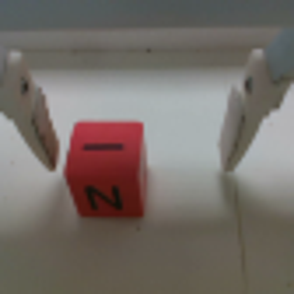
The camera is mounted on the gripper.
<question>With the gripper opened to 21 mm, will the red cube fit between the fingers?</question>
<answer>no</answer>
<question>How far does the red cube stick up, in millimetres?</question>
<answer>I'd say 36 mm.</answer>
